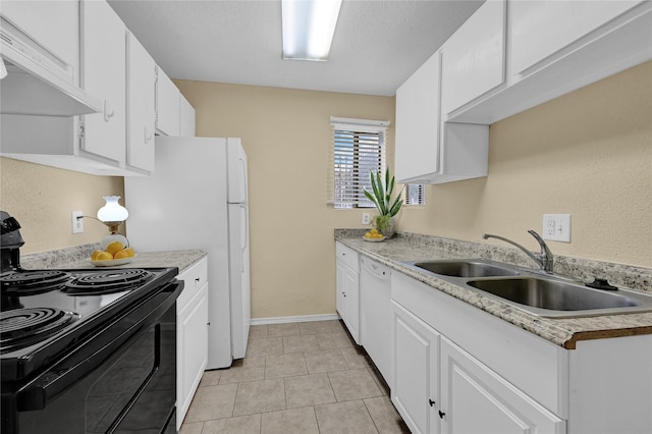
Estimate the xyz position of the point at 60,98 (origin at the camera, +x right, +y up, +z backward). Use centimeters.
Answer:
(-87, 39, -94)

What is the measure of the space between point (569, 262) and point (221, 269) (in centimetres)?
206

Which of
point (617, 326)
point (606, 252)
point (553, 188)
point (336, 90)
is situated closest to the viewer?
point (617, 326)

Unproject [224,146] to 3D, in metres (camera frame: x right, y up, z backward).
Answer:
(-0.76, 0.53, -2.13)

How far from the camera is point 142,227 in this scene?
203cm

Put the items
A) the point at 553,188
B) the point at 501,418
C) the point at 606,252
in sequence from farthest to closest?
the point at 553,188 → the point at 606,252 → the point at 501,418

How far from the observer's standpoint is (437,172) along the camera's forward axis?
1752 millimetres

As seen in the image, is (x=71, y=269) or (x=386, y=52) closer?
(x=71, y=269)

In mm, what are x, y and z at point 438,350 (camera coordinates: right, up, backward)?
(459, -546, -1166)

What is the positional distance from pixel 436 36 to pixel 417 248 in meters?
1.59

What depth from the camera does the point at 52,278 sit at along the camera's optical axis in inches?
41.1

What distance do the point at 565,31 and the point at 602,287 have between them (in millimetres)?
884

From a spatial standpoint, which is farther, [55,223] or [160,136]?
[160,136]

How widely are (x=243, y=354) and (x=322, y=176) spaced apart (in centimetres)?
183

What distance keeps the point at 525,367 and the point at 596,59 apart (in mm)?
1082

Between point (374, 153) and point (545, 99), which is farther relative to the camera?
point (374, 153)

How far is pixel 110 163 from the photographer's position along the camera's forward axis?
139 cm

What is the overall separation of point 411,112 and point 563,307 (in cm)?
147

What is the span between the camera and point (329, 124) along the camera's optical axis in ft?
10.1

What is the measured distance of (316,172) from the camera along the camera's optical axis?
3076 mm

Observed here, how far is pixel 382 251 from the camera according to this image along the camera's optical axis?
6.79 ft

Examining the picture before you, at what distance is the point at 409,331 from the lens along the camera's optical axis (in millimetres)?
1425

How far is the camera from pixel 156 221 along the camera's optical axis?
2.05m
